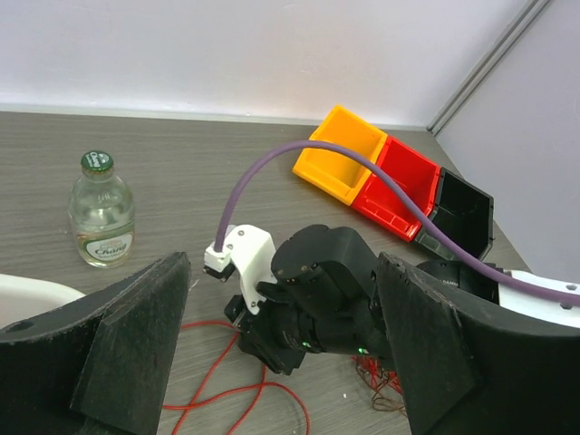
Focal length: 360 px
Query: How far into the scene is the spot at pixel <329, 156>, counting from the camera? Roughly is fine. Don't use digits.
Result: seventy-three centimetres
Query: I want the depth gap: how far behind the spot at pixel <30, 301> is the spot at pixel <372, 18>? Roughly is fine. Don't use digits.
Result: thirty-eight centimetres
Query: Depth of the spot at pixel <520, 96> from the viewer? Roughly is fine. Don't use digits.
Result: seventy-seven centimetres
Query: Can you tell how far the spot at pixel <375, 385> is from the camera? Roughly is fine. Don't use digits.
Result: forty-seven centimetres
